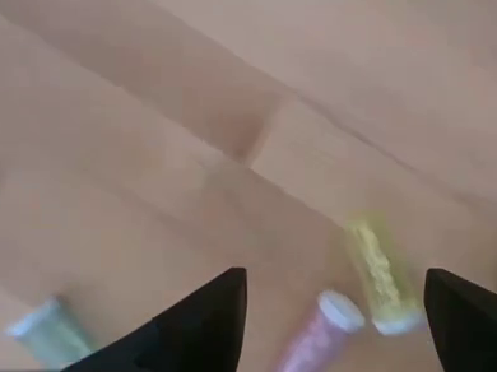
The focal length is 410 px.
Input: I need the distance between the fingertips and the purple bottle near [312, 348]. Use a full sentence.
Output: The gap between the jaw tips and the purple bottle near [312, 348] is about 14.9 cm.
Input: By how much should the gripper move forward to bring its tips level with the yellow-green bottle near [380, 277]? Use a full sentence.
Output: The axial distance from the jaws to the yellow-green bottle near [380, 277] is 11.5 cm.
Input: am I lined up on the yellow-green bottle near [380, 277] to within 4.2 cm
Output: No
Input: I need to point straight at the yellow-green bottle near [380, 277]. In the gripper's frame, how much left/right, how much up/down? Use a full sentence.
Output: In gripper coordinates, pointing the fingers straight at the yellow-green bottle near [380, 277] calls for a shift of 3.4 cm to the right and 6.1 cm down.
